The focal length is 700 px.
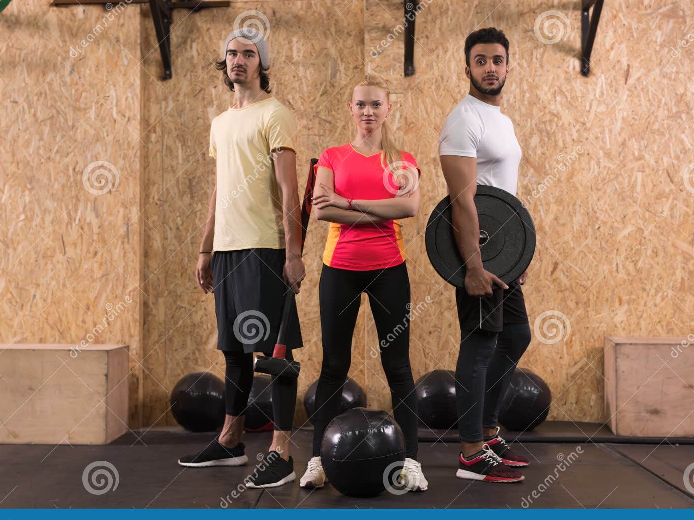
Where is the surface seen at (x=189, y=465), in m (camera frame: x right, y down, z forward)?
(-0.63, 0.82, 2.77)

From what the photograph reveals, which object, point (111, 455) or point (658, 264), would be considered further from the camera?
point (658, 264)

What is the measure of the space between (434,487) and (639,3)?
9.29 feet

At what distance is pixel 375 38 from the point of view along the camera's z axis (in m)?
3.69

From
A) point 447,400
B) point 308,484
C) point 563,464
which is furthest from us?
point 447,400

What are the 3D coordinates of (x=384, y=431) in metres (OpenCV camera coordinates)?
(0.12, 0.56, 2.29)

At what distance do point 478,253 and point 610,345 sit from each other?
1.44 m

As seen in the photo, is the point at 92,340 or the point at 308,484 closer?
the point at 308,484

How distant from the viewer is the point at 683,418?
11.0 feet

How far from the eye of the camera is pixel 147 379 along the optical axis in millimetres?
3802

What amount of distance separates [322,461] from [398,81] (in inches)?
84.1

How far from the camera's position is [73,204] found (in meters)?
3.73

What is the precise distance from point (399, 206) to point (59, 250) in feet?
7.27

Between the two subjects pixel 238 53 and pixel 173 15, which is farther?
pixel 173 15

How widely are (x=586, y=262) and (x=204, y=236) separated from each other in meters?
2.10

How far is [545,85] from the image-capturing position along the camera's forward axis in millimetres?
3787

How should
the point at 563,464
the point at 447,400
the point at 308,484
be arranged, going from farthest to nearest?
1. the point at 447,400
2. the point at 563,464
3. the point at 308,484

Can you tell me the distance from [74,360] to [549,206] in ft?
8.30

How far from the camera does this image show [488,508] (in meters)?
2.19

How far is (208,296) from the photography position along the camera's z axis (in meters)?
3.85

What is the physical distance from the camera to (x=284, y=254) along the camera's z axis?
2569 millimetres
